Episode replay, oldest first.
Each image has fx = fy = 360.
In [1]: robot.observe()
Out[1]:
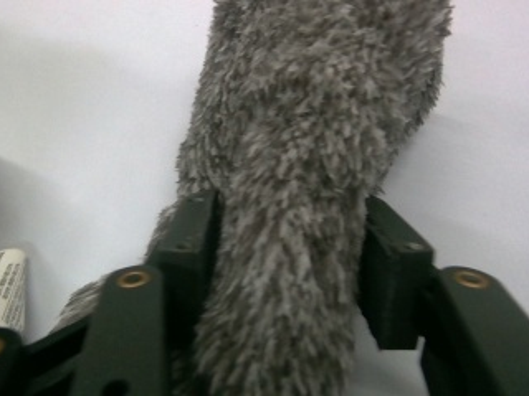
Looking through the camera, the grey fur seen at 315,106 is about 78 mm away.
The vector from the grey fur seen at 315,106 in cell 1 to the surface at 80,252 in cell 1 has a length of 111 mm.
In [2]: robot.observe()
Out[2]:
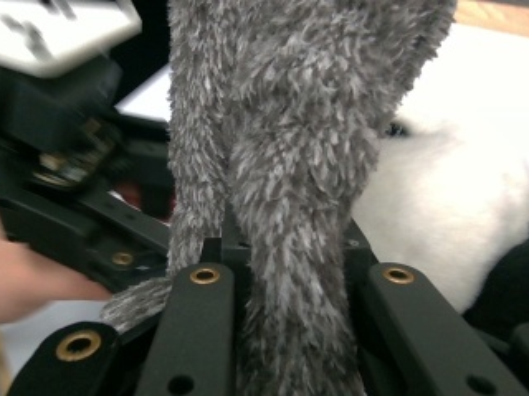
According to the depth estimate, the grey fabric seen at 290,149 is 76 mm from the camera.
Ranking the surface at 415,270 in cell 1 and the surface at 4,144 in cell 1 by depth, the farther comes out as the surface at 4,144 in cell 1.
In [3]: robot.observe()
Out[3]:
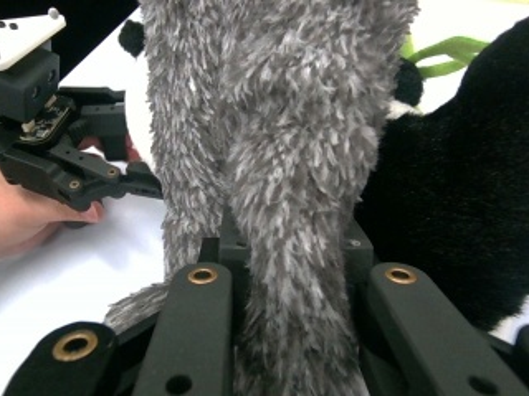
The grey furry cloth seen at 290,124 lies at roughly 79 mm from the camera.
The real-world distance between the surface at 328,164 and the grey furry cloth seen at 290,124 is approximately 12 mm.
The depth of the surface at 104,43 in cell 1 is 189 mm.
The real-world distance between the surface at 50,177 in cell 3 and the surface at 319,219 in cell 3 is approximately 188 mm.
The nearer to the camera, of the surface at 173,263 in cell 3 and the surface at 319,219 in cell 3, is the surface at 319,219 in cell 3.
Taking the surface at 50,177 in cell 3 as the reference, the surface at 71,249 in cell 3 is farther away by 110 mm.
